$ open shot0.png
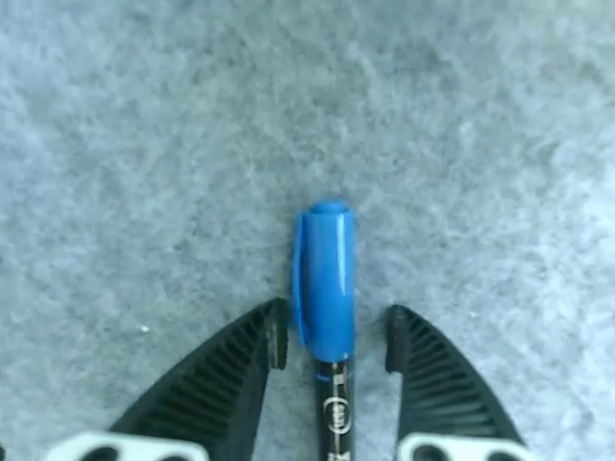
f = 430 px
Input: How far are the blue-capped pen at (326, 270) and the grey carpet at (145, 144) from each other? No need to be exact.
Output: Best guess: 0.06 m.
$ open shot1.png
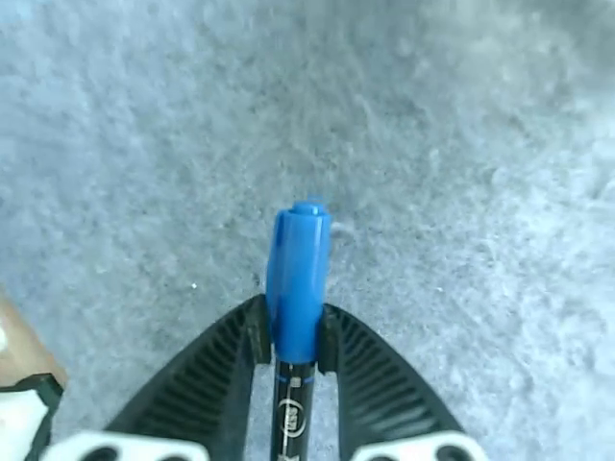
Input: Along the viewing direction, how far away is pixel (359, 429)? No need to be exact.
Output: Close to 0.08 m.
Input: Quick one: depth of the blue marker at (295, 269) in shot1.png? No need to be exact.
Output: About 0.11 m from the camera.
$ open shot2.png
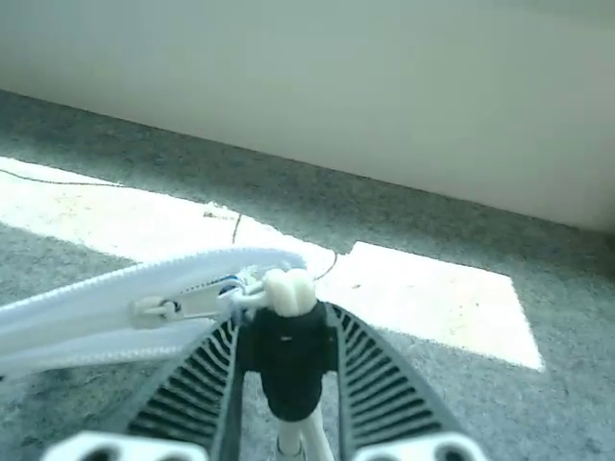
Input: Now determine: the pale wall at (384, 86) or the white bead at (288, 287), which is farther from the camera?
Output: Looks like the pale wall.
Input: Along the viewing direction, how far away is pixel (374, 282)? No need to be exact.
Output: Approximately 0.38 m.
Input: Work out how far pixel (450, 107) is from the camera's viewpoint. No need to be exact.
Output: I'd estimate 0.45 m.
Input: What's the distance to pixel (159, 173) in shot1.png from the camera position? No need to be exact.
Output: Around 0.16 m.
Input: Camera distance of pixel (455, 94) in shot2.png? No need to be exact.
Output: Depth: 0.45 m.
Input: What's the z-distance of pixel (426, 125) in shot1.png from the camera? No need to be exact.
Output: Roughly 0.16 m from the viewpoint.
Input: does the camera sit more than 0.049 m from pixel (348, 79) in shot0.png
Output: Yes
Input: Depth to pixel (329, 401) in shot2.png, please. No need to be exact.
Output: I'd estimate 0.27 m.
